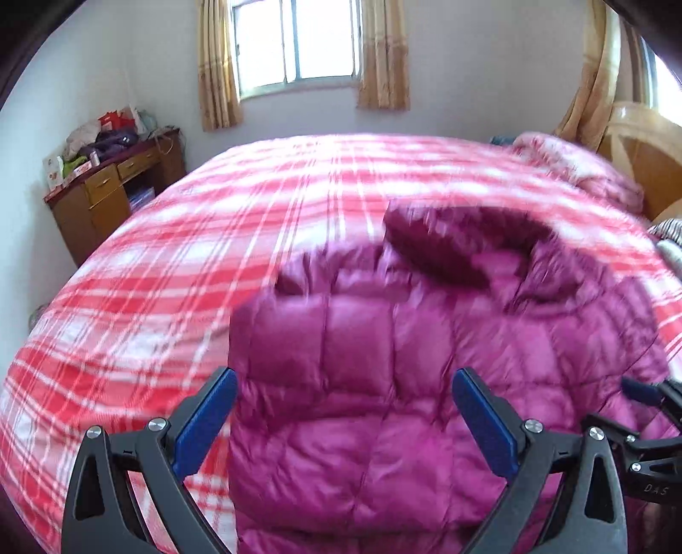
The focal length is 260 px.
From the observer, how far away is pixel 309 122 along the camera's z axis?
5.620 ft

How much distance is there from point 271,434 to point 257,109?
2226mm

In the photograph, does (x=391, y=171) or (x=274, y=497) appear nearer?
(x=274, y=497)

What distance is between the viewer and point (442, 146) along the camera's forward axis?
832 millimetres

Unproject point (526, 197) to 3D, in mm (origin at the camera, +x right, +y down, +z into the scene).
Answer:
(409, -216, 453)

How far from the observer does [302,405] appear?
14.0 cm

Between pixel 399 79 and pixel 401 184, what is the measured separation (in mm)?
1609

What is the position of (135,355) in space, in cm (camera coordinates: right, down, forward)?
(-20.7, 6.2, 19.7)

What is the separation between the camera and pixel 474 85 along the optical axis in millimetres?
1373

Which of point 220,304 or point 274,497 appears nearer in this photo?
point 274,497

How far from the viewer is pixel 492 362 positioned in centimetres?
15.8

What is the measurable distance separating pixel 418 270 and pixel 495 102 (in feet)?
7.435

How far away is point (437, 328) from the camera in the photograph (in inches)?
7.23

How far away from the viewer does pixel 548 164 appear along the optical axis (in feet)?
2.306

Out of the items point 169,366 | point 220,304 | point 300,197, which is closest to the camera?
point 169,366

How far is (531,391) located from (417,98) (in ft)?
6.955

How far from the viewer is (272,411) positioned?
138 mm

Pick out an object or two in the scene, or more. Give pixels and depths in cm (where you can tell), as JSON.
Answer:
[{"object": "wooden desk", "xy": [111, 188]}, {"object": "headboard", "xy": [640, 154]}, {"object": "bed", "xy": [213, 256], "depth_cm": 31.9}]
